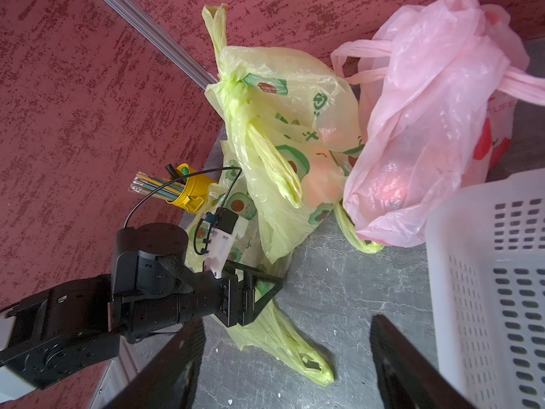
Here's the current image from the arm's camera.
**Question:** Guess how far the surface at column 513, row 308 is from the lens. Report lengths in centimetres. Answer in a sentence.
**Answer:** Seen from the camera, the surface at column 513, row 308 lies at a depth of 21 centimetres.

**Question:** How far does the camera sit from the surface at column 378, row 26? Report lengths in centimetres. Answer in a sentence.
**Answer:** The surface at column 378, row 26 is at a depth of 37 centimetres.

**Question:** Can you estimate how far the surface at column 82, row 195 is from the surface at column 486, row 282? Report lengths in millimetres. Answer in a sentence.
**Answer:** From the surface at column 486, row 282 to the surface at column 82, row 195 it is 768 millimetres.

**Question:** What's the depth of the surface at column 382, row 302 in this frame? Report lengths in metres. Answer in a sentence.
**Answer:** The surface at column 382, row 302 lies at roughly 0.29 metres from the camera.

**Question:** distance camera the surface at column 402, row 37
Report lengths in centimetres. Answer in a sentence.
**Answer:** The z-distance from the camera to the surface at column 402, row 37 is 19 centimetres.

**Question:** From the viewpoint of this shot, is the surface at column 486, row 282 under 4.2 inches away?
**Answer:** No.

